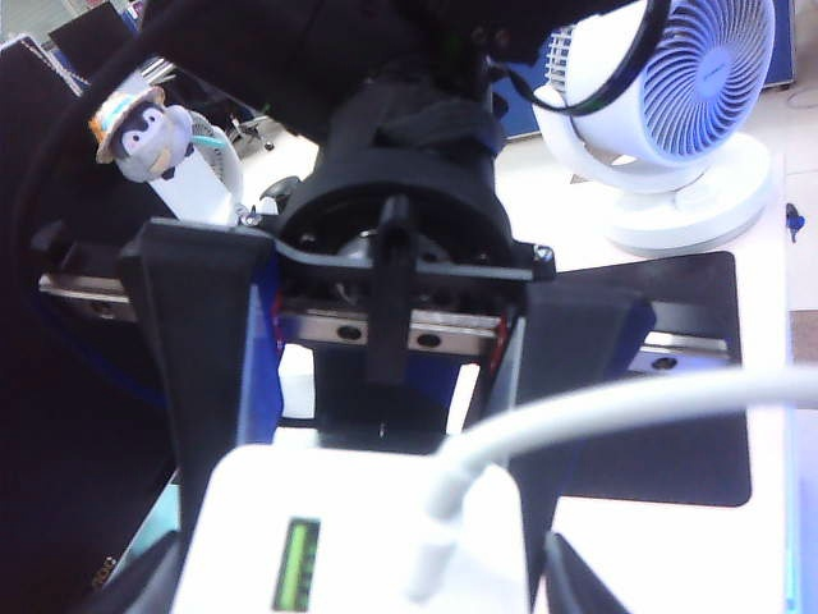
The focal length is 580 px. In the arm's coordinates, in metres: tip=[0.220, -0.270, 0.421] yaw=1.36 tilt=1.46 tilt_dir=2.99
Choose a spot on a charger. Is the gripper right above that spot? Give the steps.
Charger: pixel (347, 539)
Going straight down, the gripper lands at: (363, 541)
Gap right in the picture ≈ 0.008 m (measured in the arm's xy plane; from this camera angle, the point appears left of the landing spot)
Gap up in the picture ≈ -0.010 m
Picture right, in the arm's axes = (cos(yaw), sin(yaw)) = (cos(1.36), sin(1.36)) = (0.209, 0.978)
Picture up, in the arm's axes = (-sin(yaw), cos(yaw)) = (-0.978, 0.209)
Move = gap right × picture right + gap up × picture up = 0.008 × (0.209, 0.978) + (-0.010) × (-0.978, 0.209) = (0.011, 0.006) m
New position = tip + move = (0.220, -0.270) + (0.011, 0.006) = (0.231, -0.264) m
Distance to move = √(0.011² + 0.006²) = 0.013 m
Lined up (within 0.02 m)? 0.013 < 0.02, so yes
